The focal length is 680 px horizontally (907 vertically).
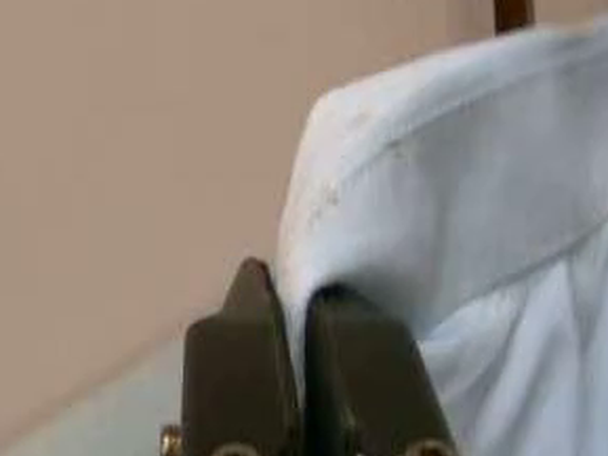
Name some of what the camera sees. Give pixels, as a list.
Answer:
- cloth (539,202)

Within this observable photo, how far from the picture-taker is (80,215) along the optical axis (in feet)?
1.579

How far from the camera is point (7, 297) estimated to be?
17.15 inches

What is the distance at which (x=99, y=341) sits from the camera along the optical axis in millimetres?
490

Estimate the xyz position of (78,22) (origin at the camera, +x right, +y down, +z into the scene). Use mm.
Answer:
(-159, -108, 472)

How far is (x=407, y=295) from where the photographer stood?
0.148 m

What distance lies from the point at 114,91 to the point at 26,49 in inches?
3.11

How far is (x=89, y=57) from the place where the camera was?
481 millimetres

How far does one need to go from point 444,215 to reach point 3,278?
0.365 m

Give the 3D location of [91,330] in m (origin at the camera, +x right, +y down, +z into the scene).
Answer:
(-0.157, 0.057, 0.484)

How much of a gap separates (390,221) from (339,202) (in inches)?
0.43

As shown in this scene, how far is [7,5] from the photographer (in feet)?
1.400

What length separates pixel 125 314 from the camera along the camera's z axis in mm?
509

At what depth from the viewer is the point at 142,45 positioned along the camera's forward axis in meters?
0.532
